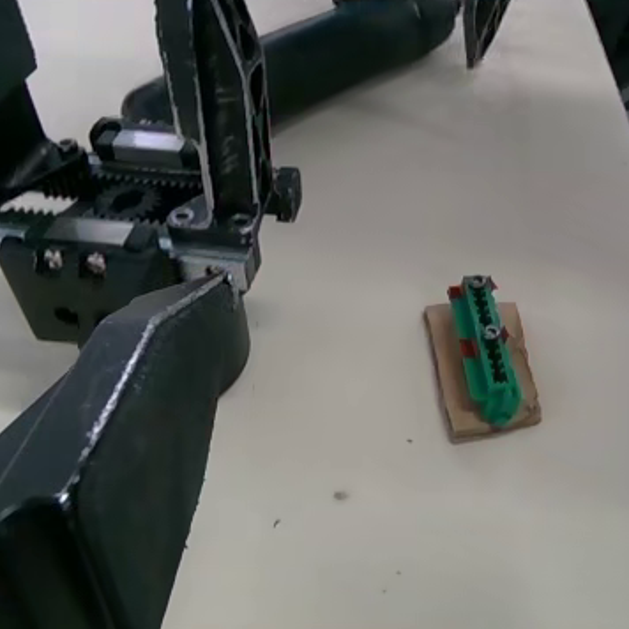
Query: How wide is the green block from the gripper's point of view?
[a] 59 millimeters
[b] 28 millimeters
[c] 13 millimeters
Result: [c]
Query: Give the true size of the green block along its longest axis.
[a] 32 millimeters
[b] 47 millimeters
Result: [b]
